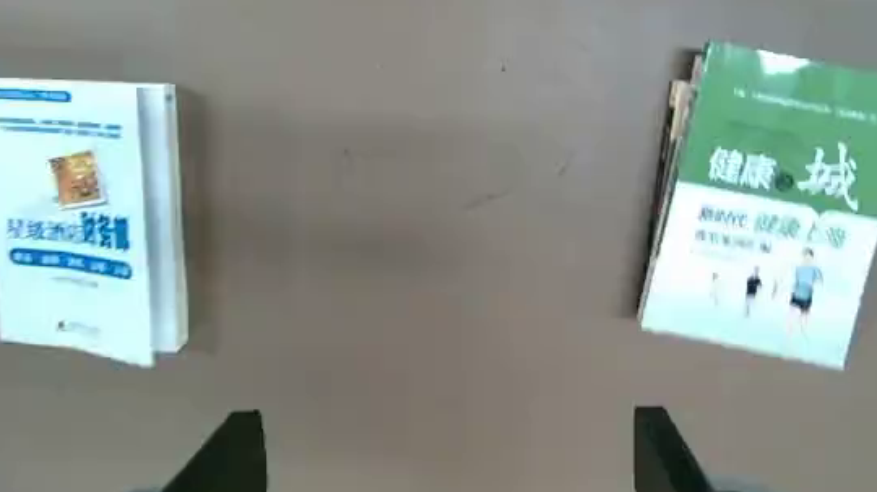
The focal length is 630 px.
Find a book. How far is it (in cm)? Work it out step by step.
Position in the image: (796, 146)
Opposite edges: (734, 347), (819, 62)
Size in pixels = √((819 - 734)² + (347 - 62)²) = 297 px
True size ≈ 24.2 cm
Depth = focal length × true size / size in pixels = 630 × 24.2 / 297 = 51.3 cm
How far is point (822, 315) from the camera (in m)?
0.521
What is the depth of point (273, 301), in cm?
57.7
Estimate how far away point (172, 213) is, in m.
0.553
